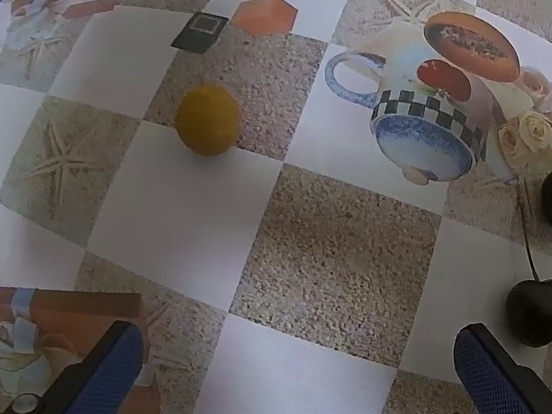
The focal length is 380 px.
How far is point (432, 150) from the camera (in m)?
0.146
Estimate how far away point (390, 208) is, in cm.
14.1
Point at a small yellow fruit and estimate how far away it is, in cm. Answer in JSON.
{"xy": [209, 115], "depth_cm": 12.9}
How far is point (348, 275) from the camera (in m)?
0.136
